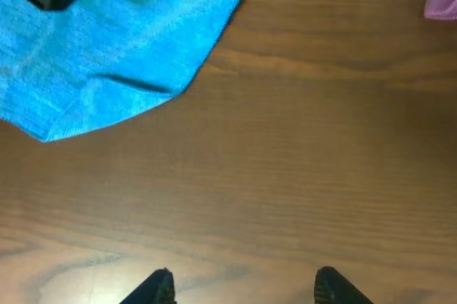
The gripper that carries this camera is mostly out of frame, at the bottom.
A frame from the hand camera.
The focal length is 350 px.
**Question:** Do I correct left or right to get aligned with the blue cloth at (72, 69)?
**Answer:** left

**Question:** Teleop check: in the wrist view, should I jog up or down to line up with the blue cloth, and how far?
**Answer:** up: 1.6 cm

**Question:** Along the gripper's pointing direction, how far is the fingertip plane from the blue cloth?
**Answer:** 27.3 cm

